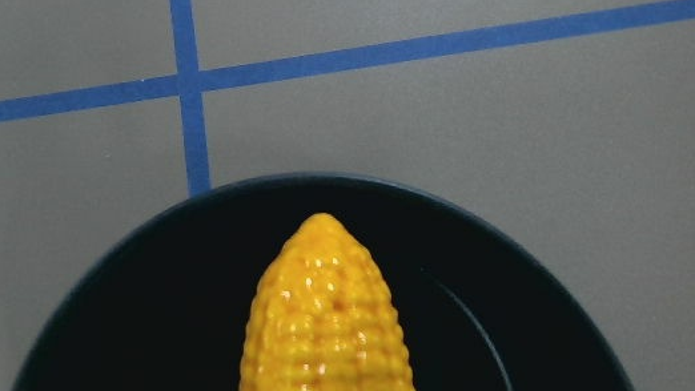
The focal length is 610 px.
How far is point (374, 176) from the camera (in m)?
0.26
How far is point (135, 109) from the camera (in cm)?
27.5
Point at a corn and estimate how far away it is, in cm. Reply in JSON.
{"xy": [326, 375], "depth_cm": 16.4}
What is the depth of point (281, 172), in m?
0.26
